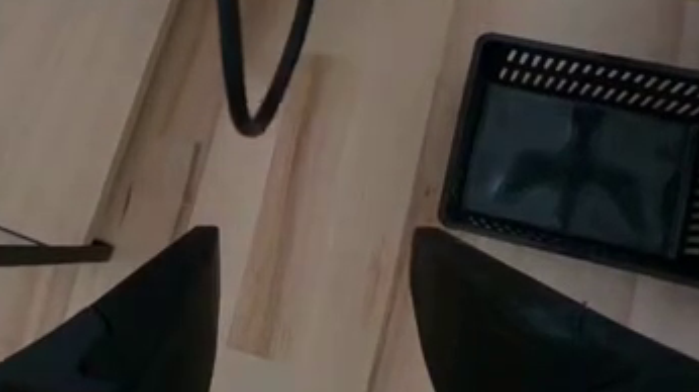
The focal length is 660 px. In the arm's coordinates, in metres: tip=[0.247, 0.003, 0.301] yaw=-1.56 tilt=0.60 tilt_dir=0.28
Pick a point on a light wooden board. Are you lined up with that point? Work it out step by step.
Light wooden board: pixel (0, 43)
Where the gripper would land, going straight down: (374, 288)
Offset right in the image ≈ -0.236 m
Offset up in the image ≈ 0.159 m
Image right, in the arm's axes = (cos(yaw), sin(yaw)) = (cos(-1.56), sin(-1.56)) = (0.011, -1.000)
Image up, in the arm's axes = (-sin(yaw), cos(yaw)) = (1.000, 0.011)
Move = offset right · image right + offset up · image up = -0.236 · (0.011, -1.000) + 0.159 · (1.000, 0.011) = (0.156, 0.238) m
New position = tip + move = (0.247, 0.003) + (0.156, 0.238) = (0.403, 0.241) m
Distance to move = √(0.156² + 0.238²) = 0.285 m
Lined up (within 0.02 m)? 0.285 ≥ 0.02, so no
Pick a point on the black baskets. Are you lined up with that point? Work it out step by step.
Black baskets: pixel (597, 164)
Where the gripper would land, going straight down: (374, 288)
Offset right in the image ≈ 0.138 m
Offset up in the image ≈ 0.074 m
Image right, in the arm's axes = (cos(yaw), sin(yaw)) = (cos(-1.56), sin(-1.56)) = (0.011, -1.000)
Image up, in the arm's axes = (-sin(yaw), cos(yaw)) = (1.000, 0.011)
Move = offset right · image right + offset up · image up = 0.138 · (0.011, -1.000) + 0.074 · (1.000, 0.011) = (0.076, -0.137) m
New position = tip + move = (0.247, 0.003) + (0.076, -0.137) = (0.323, -0.134) m
Distance to move = √(0.076² + (-0.137)²) = 0.157 m
Lined up (within 0.02 m)? 0.157 ≥ 0.02, so no
